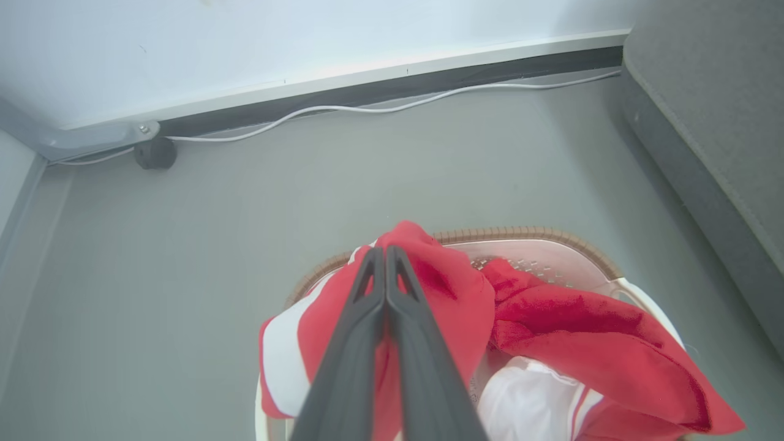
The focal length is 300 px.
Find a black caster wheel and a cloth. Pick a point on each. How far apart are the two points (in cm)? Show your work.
Black caster wheel: pixel (156, 150), depth ≈ 50.2 cm
Cloth: pixel (565, 326), depth ≈ 25.6 cm
Difference in the image plane ≈ 60.7 cm
Depth difference = 50.2 - 25.6 = 24.6 cm
Distance = sqrt(difference in the image plane^2 + depth difference^2) = sqrt(60.7^2 + 24.6^2) = 65.5 cm
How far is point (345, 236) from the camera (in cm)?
44.8
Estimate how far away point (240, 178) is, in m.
0.509
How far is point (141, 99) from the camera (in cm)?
48.3
